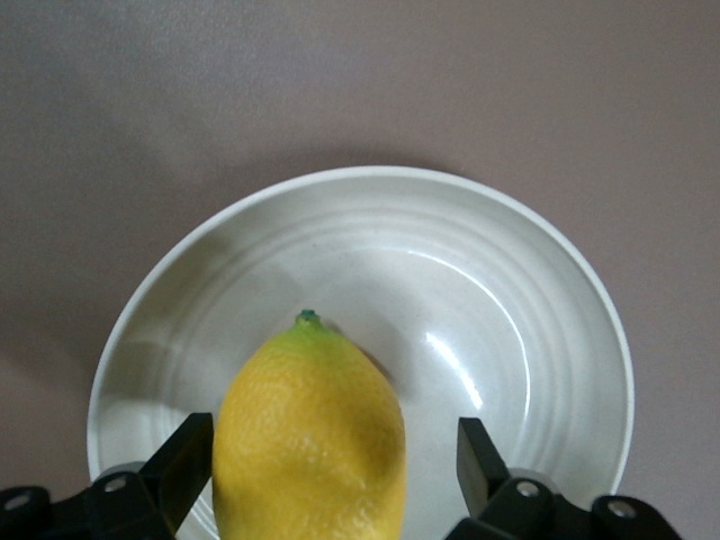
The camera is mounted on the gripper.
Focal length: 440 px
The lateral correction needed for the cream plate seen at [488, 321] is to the right.
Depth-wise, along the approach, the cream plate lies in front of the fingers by 0.5in.
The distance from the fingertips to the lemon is 2.1in.
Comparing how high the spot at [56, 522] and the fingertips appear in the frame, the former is lower.
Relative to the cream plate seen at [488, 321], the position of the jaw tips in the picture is lower.
